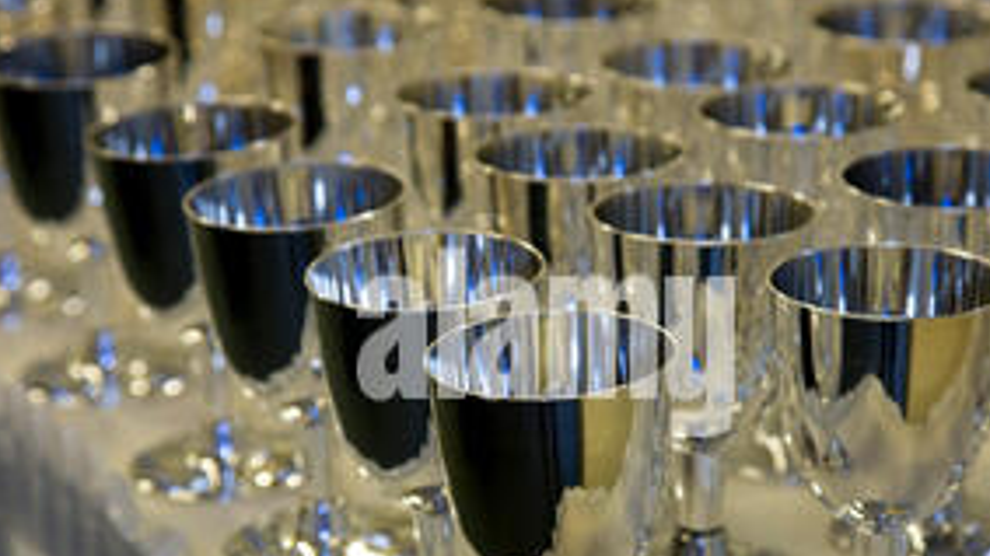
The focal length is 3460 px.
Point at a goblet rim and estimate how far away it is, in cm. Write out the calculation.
Pixel: (543, 396)
Edge pixels: (421, 365), (673, 351)
Size in pixels = √((673 - 421)² + (365 - 351)²) = 252 px
Actual size ≈ 6.8 cm
Depth = focal length × actual size / size in pixels = 3460 × 6.8 / 252 = 93.4 cm
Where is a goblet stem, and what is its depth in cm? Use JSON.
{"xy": [435, 543], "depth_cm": 108.1}
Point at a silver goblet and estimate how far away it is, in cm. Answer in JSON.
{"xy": [557, 536], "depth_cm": 93.8}
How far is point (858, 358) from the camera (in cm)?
96.2
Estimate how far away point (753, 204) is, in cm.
109.0
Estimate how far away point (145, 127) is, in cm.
121.8
